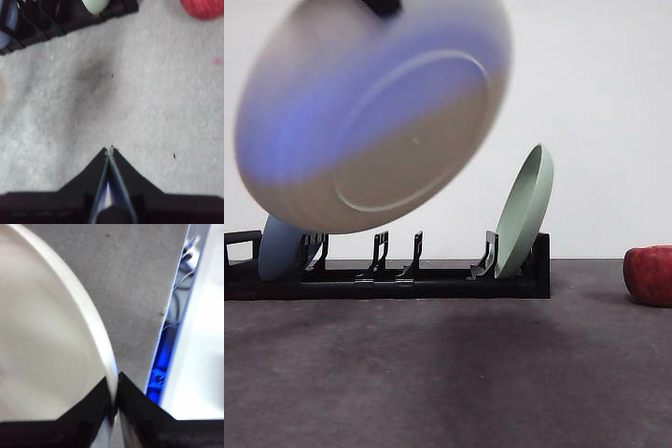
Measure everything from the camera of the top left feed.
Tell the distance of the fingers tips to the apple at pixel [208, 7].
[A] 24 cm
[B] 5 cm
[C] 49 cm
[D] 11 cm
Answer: [A]
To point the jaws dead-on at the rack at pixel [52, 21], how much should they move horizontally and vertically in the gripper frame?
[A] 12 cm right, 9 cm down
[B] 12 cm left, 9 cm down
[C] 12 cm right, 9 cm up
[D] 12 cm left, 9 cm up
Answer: [D]
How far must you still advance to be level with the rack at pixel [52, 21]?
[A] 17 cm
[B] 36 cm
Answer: [B]
